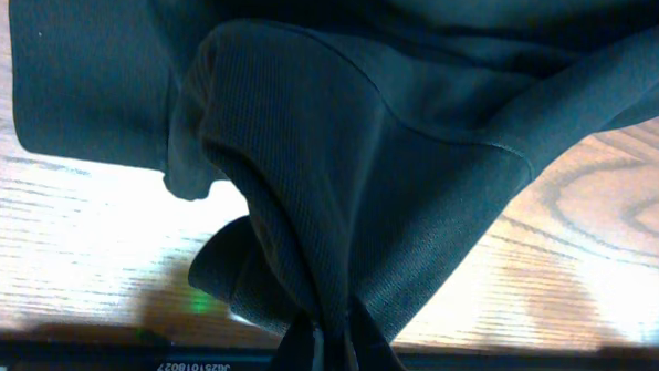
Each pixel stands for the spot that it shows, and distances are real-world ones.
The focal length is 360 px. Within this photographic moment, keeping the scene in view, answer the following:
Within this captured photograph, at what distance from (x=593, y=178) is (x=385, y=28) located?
21.7cm

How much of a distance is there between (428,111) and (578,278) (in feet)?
0.793

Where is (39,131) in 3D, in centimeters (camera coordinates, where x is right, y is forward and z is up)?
(-14.8, 18.2, 2.8)

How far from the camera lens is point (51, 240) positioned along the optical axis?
0.677 feet

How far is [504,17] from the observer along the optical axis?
21.8 cm

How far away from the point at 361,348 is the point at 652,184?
14.47 inches

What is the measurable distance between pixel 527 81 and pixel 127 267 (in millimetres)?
283

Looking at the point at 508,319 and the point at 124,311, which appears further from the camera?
the point at 508,319

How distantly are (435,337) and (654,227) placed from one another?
23.1 cm

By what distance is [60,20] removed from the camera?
0.167m

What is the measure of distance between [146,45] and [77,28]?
0.030 m

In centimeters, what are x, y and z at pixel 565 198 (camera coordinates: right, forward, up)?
(19.2, 28.8, -1.1)

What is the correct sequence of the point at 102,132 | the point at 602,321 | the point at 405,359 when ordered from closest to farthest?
the point at 102,132 < the point at 405,359 < the point at 602,321

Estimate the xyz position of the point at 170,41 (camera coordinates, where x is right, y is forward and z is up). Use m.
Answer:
(-0.079, 0.178, 0.071)

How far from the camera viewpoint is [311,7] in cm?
19.2

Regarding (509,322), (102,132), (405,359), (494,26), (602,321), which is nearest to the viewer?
(102,132)

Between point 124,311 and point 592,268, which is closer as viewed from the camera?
point 124,311

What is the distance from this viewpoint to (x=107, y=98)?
183 mm

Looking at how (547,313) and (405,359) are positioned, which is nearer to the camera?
(405,359)

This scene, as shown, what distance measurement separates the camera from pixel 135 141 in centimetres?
19.4

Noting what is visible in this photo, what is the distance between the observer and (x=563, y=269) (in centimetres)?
31.9

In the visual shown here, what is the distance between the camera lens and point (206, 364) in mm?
238

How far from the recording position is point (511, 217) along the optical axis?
0.282 m
